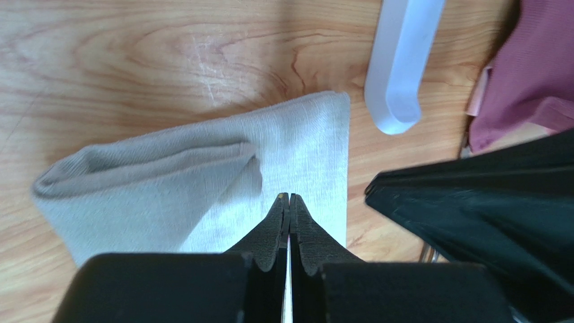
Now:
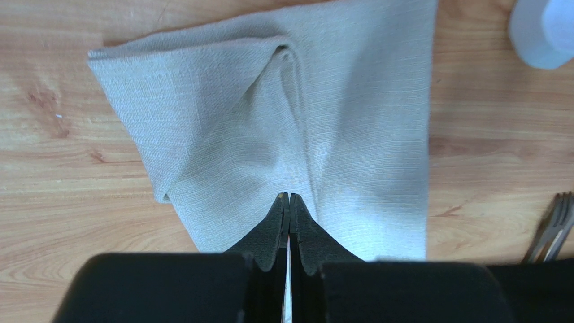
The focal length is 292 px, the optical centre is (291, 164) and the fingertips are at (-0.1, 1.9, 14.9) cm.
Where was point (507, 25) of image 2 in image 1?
[363, 98]
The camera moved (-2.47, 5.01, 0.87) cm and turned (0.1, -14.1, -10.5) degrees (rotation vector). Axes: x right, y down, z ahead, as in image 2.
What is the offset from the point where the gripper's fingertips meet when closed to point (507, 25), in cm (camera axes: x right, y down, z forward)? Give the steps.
In image 1: (363, 98)
Lens distortion: small
With the camera's turn undone = (363, 98) rotated by (-0.1, 14.1, 10.5) degrees = (458, 114)
Parallax in y = 114 - 25 = 89 px
Pixels from centre = 114 - 164 = -50 px
Depth = (focal length × move down - pixels from centre × move ahead) / parallax = (292 × 5.01 - (-50) × 0.87) / 89 = (1462.92 - (-43.5)) / 89 = 1506.42 / 89 = 16.9 cm
Right of the camera ≈ 12.7 cm
Down from the camera ≈ -8.2 cm
Offset = (right, down, depth) - fingertips = (12.7, -8.2, 16.9) - (-0.1, 1.9, 14.9) = (12.8, -10.1, 2.0) cm
Would the fingertips close on that exact spot? no
